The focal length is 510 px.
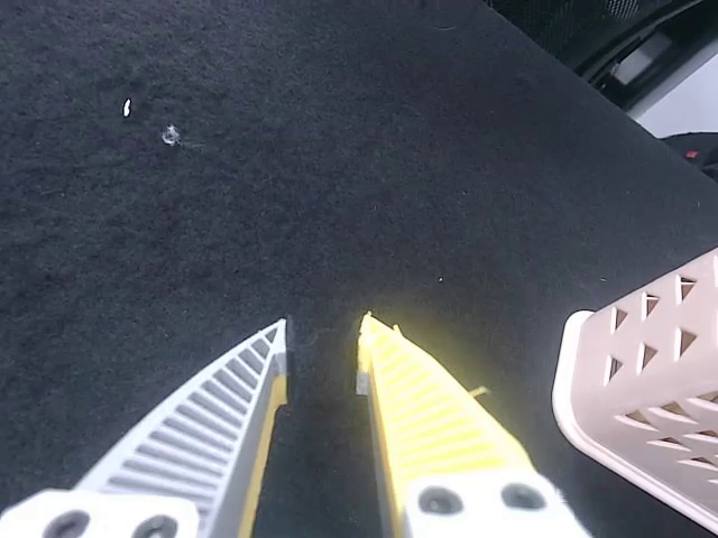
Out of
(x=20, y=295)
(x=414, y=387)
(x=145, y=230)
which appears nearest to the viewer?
(x=414, y=387)

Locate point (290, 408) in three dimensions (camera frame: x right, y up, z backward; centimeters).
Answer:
(-2.0, -5.1, -17.7)

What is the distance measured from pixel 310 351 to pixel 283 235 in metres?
0.049

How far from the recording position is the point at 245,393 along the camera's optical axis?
0.109 metres

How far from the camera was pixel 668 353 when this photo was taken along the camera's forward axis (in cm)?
18.3

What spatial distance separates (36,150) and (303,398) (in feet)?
0.426

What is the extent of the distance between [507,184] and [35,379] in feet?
0.757

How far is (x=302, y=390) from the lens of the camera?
182 millimetres

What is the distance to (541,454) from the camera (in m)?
0.208

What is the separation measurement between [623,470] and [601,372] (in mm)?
43

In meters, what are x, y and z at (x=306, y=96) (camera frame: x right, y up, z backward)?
(-0.019, 0.080, -0.247)

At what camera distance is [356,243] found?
0.219m

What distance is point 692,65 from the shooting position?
1298 millimetres

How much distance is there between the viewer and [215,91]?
226 millimetres

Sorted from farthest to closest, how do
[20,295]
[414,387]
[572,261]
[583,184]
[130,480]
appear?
[583,184]
[572,261]
[20,295]
[414,387]
[130,480]

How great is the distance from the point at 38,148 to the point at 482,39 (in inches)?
10.55

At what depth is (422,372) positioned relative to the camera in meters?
0.116

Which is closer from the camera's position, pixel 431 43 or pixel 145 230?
pixel 145 230

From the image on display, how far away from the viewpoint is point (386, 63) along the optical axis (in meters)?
0.282

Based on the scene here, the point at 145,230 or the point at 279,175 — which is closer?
the point at 145,230

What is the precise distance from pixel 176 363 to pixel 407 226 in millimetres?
118

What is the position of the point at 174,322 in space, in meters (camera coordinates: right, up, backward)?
(-0.059, -0.021, -0.175)

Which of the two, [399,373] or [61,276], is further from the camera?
[61,276]
